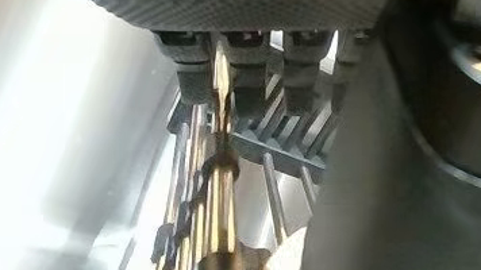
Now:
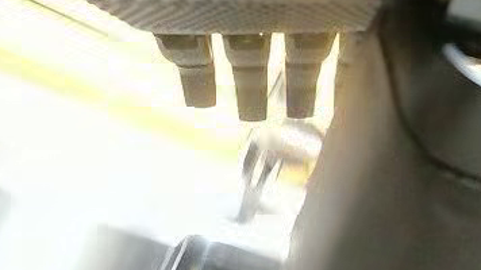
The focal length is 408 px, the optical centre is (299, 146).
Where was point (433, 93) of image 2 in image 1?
on the gripper
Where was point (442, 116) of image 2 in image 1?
on the gripper
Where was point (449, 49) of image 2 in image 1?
on the gripper
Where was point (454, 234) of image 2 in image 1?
on the gripper
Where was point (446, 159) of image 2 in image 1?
on the gripper
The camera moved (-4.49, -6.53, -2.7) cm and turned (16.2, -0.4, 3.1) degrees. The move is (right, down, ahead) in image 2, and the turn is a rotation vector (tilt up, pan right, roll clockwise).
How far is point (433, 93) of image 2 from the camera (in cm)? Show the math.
Same point in image 1: it moves with the camera, so can't triangulate
Estimated depth ~ 4.9 cm
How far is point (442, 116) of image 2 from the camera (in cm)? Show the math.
Same point in image 1: it moves with the camera, so can't triangulate
Estimated depth ~ 4.9 cm
